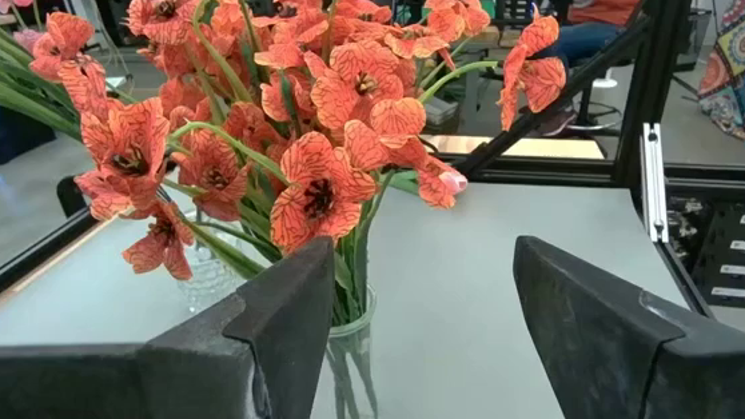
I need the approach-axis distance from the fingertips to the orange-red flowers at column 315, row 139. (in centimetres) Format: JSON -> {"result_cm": 2.1}
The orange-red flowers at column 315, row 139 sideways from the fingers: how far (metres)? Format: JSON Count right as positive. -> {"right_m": -0.029}
